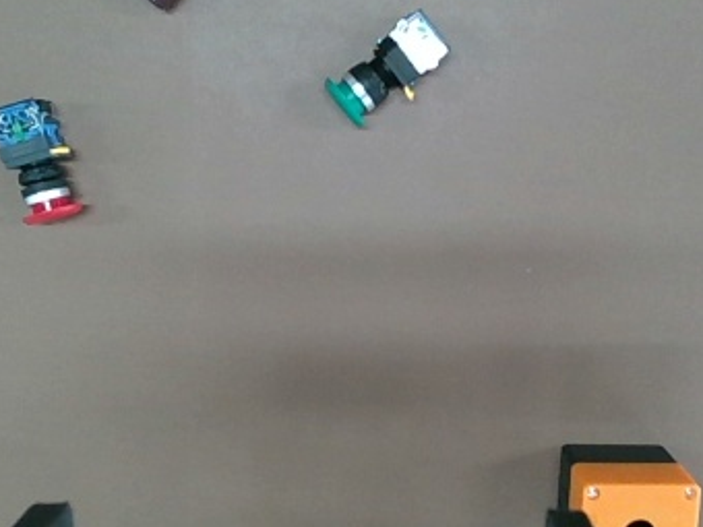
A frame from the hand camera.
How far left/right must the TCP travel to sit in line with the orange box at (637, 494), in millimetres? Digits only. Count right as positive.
189
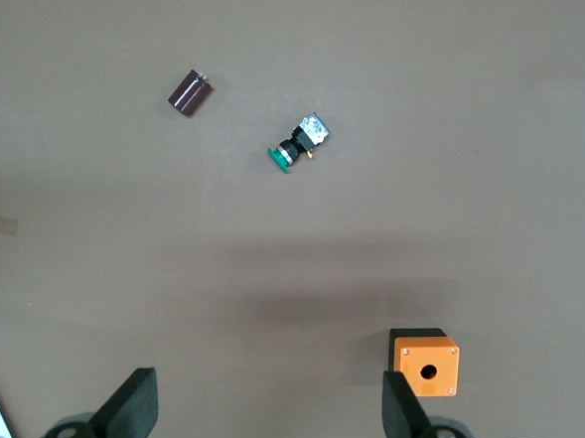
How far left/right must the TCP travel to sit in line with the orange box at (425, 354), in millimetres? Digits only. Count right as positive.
181
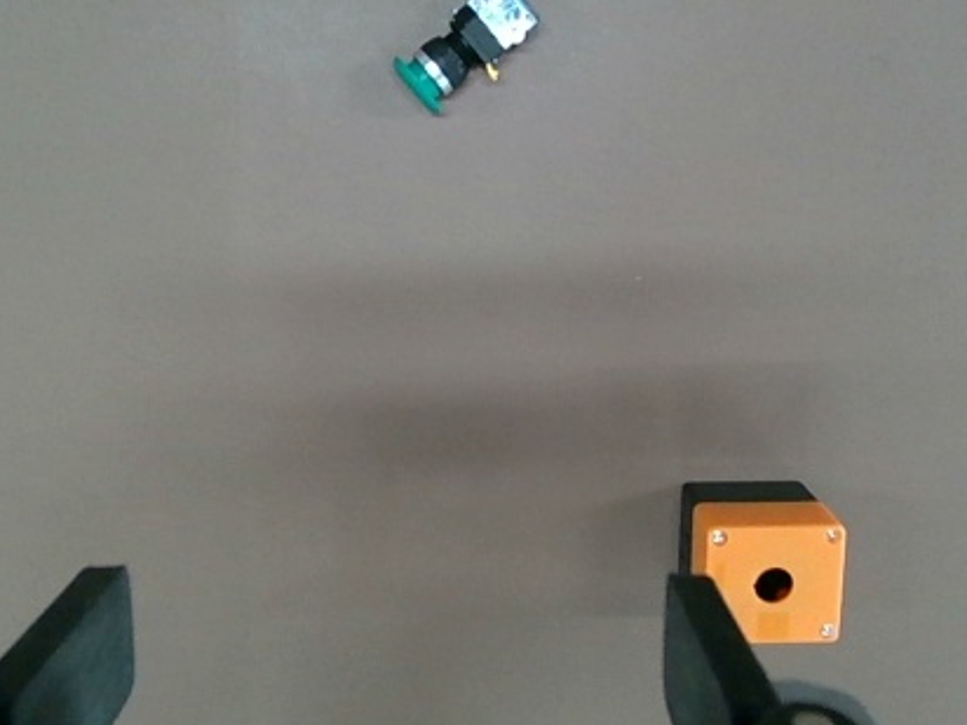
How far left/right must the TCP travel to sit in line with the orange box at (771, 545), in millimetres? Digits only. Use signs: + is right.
183
